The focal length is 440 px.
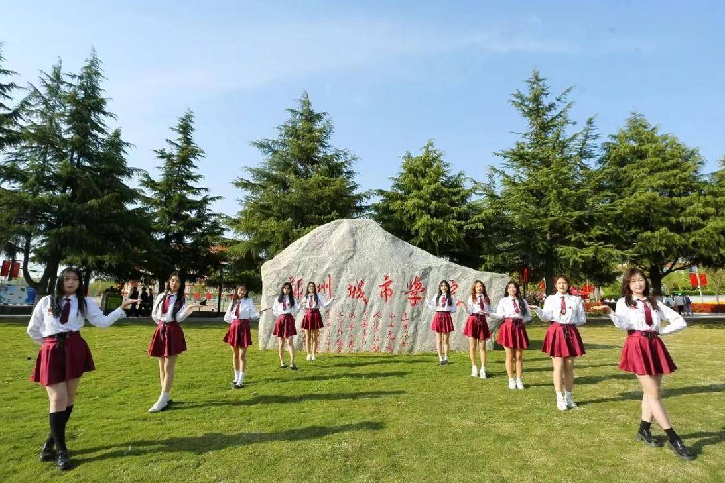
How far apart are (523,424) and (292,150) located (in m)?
19.8

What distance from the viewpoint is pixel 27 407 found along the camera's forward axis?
222 inches

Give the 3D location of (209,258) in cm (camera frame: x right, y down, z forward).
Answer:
(-853, 92, 2430)

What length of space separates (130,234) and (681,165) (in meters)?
27.4

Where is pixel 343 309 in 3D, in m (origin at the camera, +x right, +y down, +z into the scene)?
(-0.48, 1.74, 11.15)

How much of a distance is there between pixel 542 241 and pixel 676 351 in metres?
9.75

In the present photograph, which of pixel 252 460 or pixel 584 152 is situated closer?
pixel 252 460

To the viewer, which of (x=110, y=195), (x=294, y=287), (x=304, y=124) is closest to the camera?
(x=294, y=287)

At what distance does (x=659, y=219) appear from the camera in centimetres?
2079

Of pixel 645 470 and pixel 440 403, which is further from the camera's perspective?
pixel 440 403

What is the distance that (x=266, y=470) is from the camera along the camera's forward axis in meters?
3.83

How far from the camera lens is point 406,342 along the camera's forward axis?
11.1 m

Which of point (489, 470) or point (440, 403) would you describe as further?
point (440, 403)

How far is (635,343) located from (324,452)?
130 inches

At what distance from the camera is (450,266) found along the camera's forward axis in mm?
11382

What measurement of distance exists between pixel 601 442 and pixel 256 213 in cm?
1934

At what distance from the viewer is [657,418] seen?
167 inches

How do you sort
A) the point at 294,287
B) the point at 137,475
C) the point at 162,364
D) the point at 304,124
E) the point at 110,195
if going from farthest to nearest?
1. the point at 304,124
2. the point at 110,195
3. the point at 294,287
4. the point at 162,364
5. the point at 137,475

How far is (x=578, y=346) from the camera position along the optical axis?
18.4 feet

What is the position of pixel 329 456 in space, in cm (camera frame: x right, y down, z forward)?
(-31, 202, 413)

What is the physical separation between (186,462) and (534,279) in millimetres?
23250

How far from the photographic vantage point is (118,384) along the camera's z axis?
23.1 feet

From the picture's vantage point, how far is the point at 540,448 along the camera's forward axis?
437 centimetres
